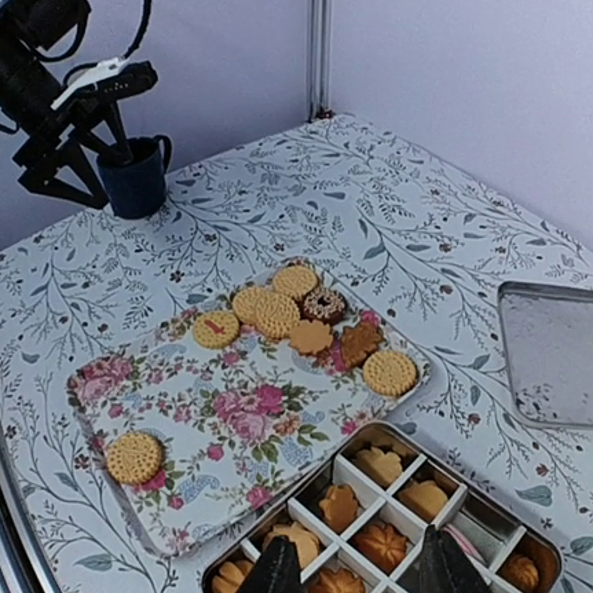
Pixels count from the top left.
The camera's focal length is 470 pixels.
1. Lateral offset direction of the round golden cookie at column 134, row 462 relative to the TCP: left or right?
left
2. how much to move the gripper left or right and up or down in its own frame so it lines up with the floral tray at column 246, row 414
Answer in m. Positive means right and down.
-0.093, 0.160
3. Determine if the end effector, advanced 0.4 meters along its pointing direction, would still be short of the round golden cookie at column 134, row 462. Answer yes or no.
no
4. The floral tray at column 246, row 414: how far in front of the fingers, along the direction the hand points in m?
0.255
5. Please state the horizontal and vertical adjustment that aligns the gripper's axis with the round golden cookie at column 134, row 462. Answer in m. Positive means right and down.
-0.180, 0.169
